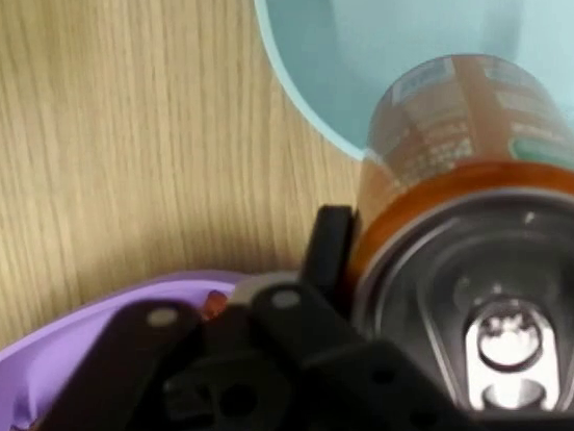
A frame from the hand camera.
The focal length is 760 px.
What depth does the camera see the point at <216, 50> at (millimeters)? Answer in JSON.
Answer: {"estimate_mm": 273}
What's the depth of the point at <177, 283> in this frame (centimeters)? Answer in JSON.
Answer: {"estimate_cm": 28.2}
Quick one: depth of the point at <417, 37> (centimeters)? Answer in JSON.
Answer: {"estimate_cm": 25.6}
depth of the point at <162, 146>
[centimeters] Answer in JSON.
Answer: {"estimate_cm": 29.4}
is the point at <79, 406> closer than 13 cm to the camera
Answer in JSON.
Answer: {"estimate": true}
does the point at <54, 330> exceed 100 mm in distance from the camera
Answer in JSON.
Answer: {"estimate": true}
